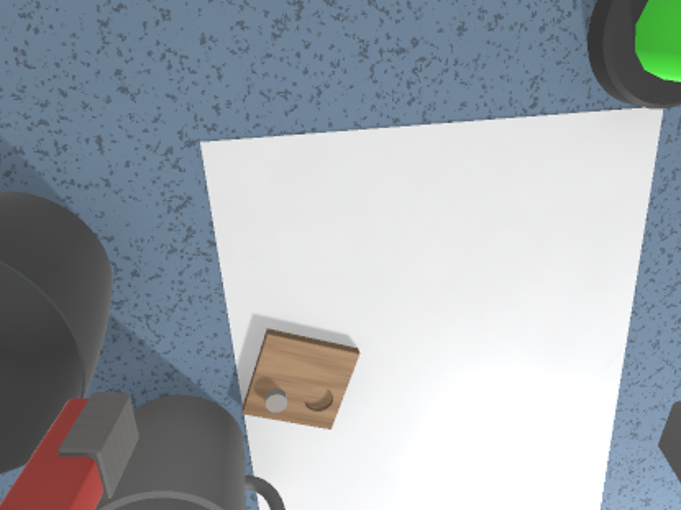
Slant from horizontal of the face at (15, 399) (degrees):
84 degrees
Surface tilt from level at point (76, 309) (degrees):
88 degrees
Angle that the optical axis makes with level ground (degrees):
68 degrees
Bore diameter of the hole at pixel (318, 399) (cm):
2 centimeters
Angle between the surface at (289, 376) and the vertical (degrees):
90 degrees
